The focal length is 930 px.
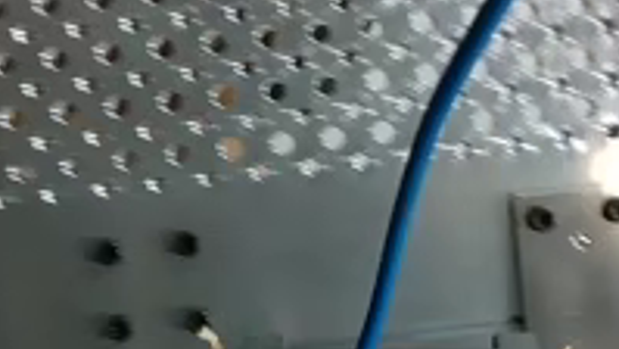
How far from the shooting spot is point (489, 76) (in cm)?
36.4

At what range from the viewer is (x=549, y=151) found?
0.365 metres

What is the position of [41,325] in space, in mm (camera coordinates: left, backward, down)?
(105, -372, 60)

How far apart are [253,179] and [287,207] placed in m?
0.017

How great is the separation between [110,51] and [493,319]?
18.2cm

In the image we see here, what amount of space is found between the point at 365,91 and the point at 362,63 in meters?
0.011

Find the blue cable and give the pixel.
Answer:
(443, 113)

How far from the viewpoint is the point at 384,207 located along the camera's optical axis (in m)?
0.368

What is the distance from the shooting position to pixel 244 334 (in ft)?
1.216

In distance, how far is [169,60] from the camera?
1.204 ft

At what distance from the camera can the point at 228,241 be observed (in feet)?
1.212

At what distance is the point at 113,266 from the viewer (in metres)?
0.371

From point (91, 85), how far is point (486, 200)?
159mm

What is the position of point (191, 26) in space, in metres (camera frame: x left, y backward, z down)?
(0.044, -0.366, -0.055)

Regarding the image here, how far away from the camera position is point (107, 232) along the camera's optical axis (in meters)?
0.370
